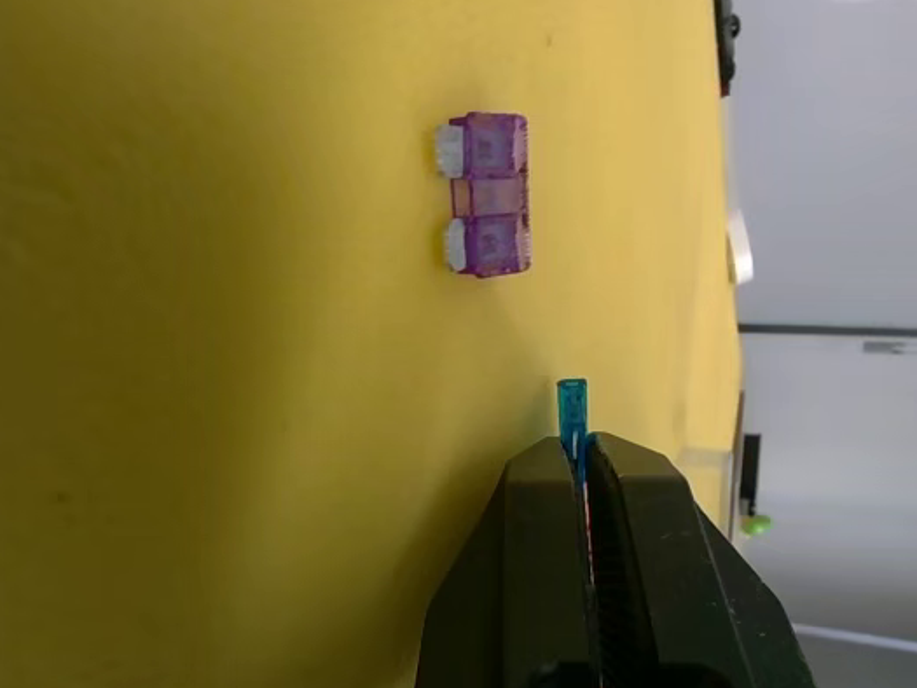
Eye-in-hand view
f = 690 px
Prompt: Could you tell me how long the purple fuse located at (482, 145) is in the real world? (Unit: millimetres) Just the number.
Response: 20

